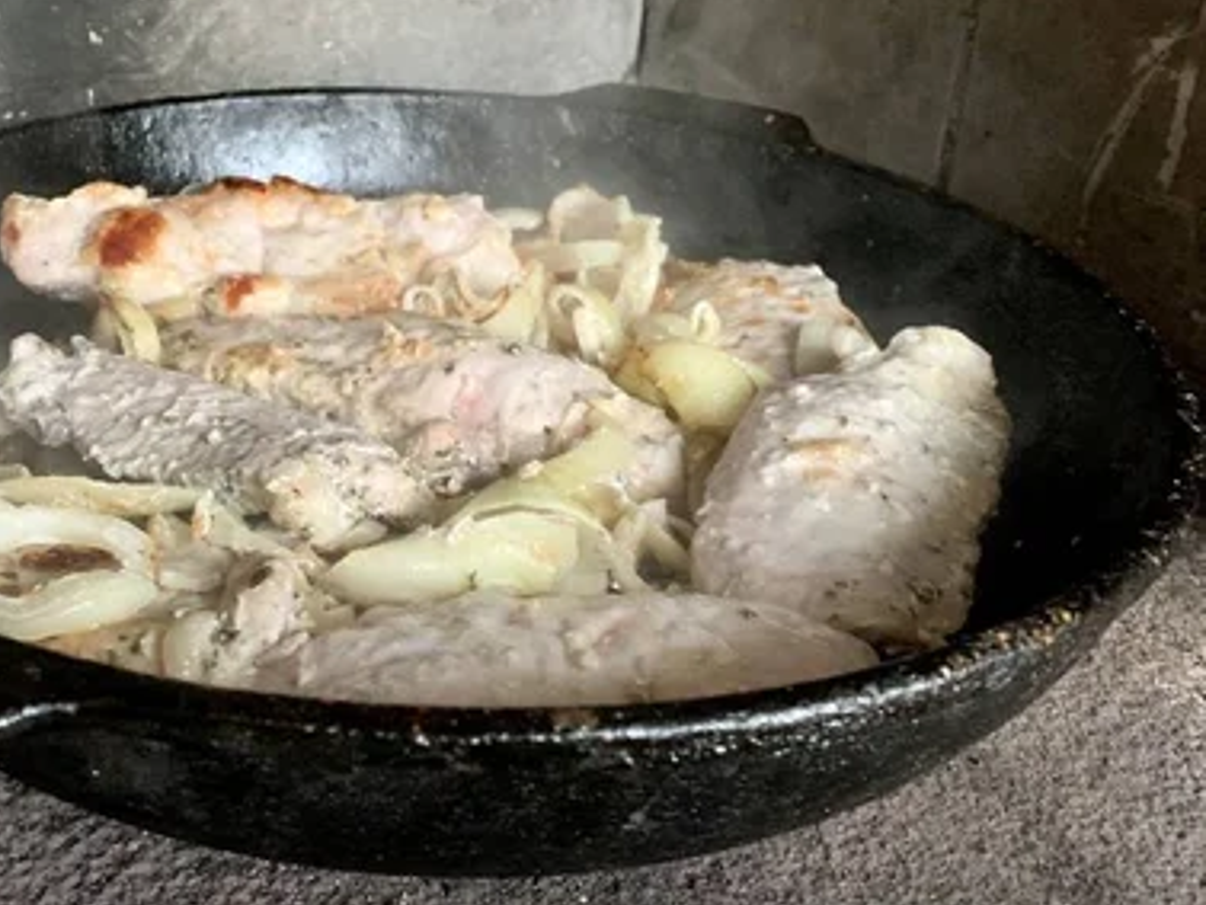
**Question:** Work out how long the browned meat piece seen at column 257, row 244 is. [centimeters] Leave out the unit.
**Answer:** 11.6

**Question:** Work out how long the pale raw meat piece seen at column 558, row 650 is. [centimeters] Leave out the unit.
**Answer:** 10.4

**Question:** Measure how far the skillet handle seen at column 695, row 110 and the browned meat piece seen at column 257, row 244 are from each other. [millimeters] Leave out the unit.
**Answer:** 134

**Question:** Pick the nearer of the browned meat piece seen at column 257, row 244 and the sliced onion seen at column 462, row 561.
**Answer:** sliced onion

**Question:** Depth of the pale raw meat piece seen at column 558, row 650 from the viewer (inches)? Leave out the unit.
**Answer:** 15.7

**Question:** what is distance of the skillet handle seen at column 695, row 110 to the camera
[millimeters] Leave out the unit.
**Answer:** 593

